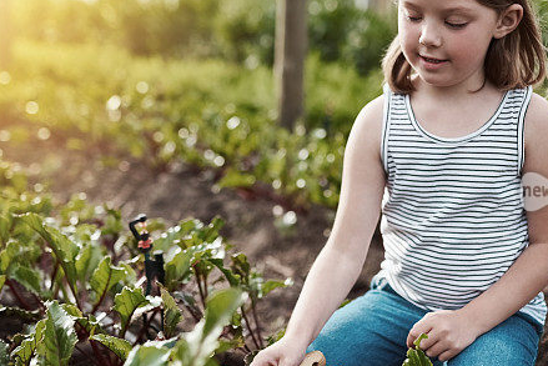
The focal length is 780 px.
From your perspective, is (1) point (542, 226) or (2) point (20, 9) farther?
(2) point (20, 9)

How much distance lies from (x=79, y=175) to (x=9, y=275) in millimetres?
2726

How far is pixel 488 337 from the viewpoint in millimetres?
1777

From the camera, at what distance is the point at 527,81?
188cm

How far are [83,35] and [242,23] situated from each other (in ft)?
14.8

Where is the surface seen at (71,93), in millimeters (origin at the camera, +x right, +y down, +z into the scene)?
(-1390, -618, 5449)

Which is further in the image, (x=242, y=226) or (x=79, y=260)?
(x=242, y=226)

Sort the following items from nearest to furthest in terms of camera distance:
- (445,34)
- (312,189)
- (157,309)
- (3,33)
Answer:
(445,34), (157,309), (312,189), (3,33)

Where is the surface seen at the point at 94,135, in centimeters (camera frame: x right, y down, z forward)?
(-110, -29, 483)

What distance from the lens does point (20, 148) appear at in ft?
17.0

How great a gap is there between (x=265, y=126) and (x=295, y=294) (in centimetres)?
159

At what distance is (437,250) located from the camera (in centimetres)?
191

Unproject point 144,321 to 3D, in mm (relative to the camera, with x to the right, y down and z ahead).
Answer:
(-317, 339, 1926)

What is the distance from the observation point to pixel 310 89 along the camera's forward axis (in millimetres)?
5272

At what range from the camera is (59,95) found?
547cm

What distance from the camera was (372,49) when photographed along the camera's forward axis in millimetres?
6757

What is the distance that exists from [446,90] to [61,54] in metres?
6.80

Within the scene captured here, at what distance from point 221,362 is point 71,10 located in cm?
1094

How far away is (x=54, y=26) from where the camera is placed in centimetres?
1221

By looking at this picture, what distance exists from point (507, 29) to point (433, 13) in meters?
0.22

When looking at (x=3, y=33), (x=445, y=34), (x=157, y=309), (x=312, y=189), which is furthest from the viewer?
(x=3, y=33)

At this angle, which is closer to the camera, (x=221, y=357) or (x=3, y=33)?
(x=221, y=357)

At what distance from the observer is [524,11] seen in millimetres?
1782
